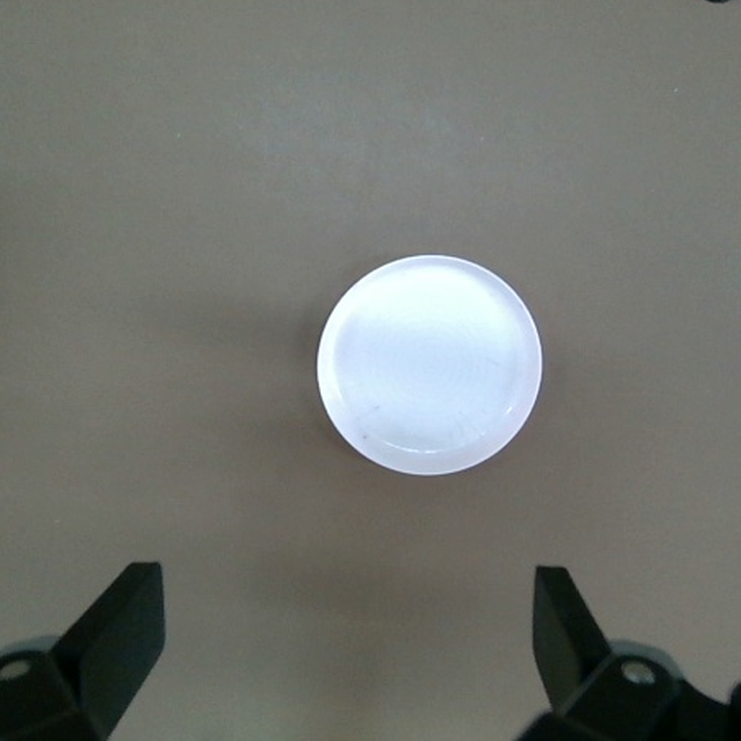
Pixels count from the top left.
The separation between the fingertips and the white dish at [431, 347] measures 14.8 in.
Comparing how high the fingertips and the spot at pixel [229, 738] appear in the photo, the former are higher.
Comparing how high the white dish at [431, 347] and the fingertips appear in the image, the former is higher.
